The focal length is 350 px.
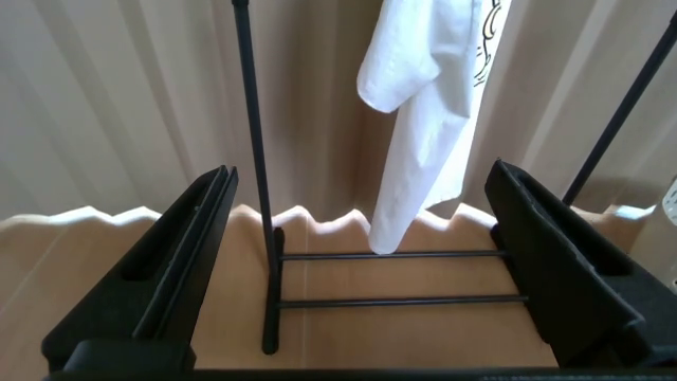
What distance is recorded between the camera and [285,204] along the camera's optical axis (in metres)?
1.210

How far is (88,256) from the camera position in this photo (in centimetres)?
111.3

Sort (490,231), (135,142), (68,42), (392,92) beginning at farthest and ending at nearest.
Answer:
1. (490,231)
2. (135,142)
3. (68,42)
4. (392,92)

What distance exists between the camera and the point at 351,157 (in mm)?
1051

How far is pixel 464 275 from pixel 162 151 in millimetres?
1001

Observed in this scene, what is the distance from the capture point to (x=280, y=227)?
47.99 inches

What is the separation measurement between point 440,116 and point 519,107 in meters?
0.633

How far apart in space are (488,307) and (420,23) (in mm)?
892

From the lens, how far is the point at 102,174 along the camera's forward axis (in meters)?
1.084

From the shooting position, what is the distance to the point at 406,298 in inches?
39.61

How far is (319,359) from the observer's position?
882 millimetres

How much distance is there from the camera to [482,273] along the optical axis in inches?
43.10

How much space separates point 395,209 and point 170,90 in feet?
2.157

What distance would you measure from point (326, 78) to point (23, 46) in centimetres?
70.1

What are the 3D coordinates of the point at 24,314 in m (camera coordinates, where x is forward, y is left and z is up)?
(0.955, 0.866, -0.349)

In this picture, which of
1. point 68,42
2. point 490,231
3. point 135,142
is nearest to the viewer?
point 68,42

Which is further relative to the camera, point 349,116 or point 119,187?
point 119,187

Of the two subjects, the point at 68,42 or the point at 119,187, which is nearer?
the point at 68,42

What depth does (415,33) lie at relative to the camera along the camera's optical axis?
1.233 feet

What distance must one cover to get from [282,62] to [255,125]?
27.3cm

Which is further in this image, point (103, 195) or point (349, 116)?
point (103, 195)

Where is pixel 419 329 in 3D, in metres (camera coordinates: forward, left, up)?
(0.949, -0.228, -0.383)

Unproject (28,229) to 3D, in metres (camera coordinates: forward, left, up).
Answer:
(1.193, 1.071, -0.137)
